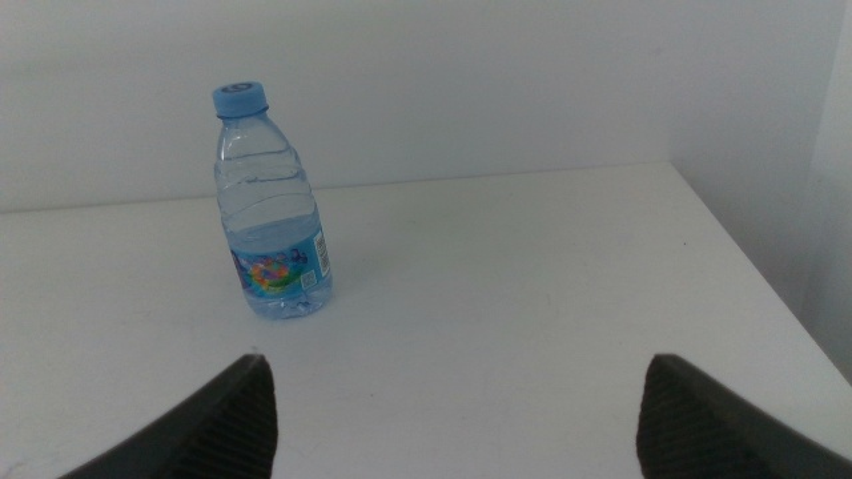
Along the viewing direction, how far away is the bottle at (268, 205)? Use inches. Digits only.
16.1
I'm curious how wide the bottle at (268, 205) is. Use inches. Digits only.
2.4
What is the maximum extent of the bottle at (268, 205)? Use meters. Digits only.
0.168
